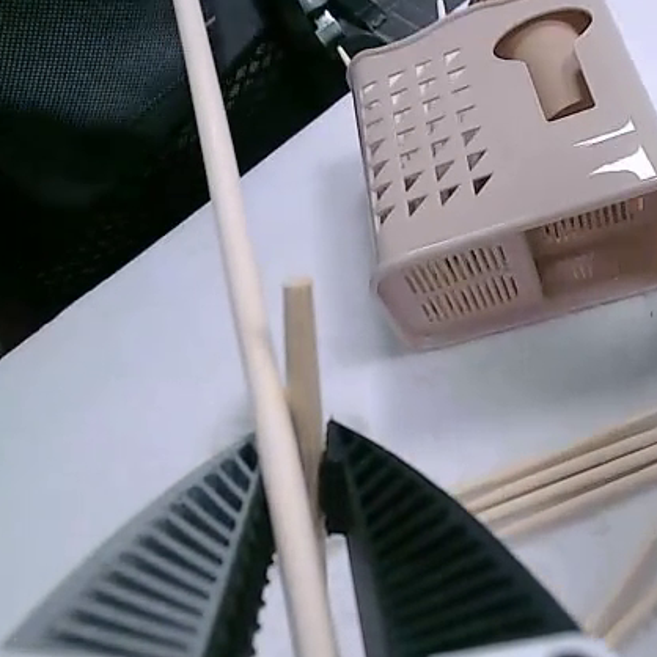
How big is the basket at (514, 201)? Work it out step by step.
Physical size: about 12.3 cm
Edge pixels: (372, 228), (646, 93)
Apparent size = sqrt((646 - 372)^2 + (228 - 93)^2) = 305 px
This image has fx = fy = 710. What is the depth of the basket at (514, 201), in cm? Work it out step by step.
Depth = focal length * physical size / apparent size = 710 * 12.3 / 305 = 28.6 cm
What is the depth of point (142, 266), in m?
0.470
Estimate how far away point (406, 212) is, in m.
0.310
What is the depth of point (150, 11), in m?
0.652
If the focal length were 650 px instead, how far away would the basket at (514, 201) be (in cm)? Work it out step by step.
Depth = focal length * physical size / apparent size = 650 * 12.3 / 305 = 26.2 cm
